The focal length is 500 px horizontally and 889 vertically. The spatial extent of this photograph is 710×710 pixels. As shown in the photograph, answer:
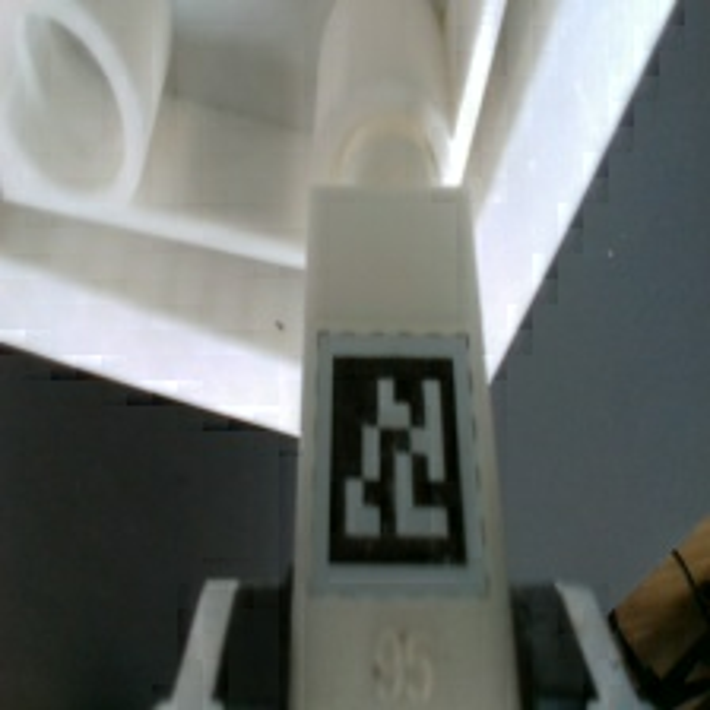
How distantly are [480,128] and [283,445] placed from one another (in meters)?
0.12

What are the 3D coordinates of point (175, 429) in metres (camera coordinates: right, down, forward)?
(-0.074, 0.018, 0.200)

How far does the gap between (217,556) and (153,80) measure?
16.5 cm

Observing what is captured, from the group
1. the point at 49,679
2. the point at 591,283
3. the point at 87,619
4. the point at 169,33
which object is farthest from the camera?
the point at 49,679

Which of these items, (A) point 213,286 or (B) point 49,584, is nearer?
(A) point 213,286

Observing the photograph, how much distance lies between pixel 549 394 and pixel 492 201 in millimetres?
91

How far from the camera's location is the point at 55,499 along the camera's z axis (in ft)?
0.74

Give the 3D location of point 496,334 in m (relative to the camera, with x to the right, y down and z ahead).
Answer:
(0.034, -0.002, 0.126)

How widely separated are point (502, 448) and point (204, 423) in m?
0.12

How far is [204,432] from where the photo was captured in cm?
20.1

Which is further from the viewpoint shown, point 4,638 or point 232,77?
point 4,638

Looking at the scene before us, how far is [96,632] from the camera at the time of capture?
0.948 ft

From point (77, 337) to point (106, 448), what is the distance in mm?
86

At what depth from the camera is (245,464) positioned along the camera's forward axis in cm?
21.0

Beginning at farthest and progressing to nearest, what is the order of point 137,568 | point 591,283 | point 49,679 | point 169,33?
point 49,679
point 137,568
point 591,283
point 169,33

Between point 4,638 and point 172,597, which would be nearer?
point 172,597

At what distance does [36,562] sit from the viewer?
252 millimetres

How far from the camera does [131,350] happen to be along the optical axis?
13.2cm

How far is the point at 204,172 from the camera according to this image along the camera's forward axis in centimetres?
12.6

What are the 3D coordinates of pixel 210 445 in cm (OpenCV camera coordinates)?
(-6.1, 2.2, 20.5)

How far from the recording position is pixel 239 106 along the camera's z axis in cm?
13.2

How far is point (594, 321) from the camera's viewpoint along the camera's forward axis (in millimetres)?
168

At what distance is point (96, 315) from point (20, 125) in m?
0.03
